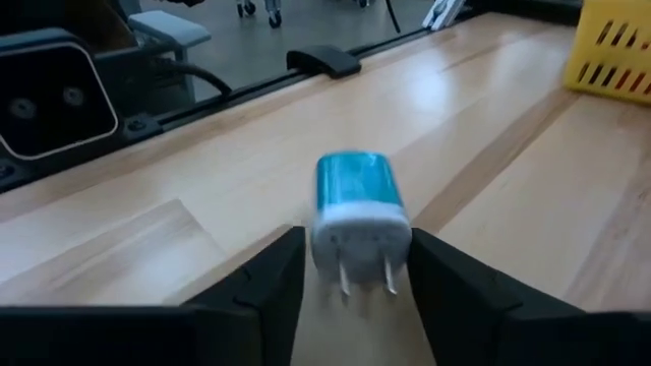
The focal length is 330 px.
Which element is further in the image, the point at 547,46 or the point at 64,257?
the point at 547,46

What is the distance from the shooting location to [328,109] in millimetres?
202

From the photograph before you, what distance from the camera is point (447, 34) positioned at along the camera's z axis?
1.044 feet

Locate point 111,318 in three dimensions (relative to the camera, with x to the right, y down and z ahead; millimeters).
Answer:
(-23, 14, 35)

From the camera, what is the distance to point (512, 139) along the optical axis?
176mm

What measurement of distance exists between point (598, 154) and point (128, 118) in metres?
0.245

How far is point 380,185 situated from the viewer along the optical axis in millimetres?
105

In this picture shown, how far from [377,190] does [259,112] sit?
0.394ft

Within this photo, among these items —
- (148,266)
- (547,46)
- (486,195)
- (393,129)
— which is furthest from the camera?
(547,46)

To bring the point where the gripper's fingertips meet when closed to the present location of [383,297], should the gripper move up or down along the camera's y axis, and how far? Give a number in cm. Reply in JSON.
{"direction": "down", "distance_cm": 1.8}

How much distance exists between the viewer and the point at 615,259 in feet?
0.383

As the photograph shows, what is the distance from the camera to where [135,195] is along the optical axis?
0.469 ft

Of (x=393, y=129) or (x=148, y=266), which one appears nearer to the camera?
(x=148, y=266)

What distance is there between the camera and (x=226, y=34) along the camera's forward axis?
2398 mm

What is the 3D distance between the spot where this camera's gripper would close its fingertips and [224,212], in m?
0.059

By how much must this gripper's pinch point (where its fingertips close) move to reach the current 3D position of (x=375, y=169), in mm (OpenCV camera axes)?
(6, -24, 2)

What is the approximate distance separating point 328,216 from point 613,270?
103mm

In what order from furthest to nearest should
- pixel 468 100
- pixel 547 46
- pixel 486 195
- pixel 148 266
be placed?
1. pixel 547 46
2. pixel 468 100
3. pixel 486 195
4. pixel 148 266

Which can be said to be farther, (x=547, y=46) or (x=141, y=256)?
(x=547, y=46)

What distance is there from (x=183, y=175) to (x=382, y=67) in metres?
0.172

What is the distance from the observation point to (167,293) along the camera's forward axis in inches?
4.22

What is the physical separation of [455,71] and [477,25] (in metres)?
0.136

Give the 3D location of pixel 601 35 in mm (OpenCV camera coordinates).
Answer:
(171, -93, 204)

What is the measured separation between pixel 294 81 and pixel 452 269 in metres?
0.188

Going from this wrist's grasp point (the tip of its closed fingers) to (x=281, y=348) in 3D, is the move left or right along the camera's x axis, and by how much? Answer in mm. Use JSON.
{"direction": "left", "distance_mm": 21}

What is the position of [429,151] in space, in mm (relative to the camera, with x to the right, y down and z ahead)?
(53, -17, 168)

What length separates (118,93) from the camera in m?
0.164
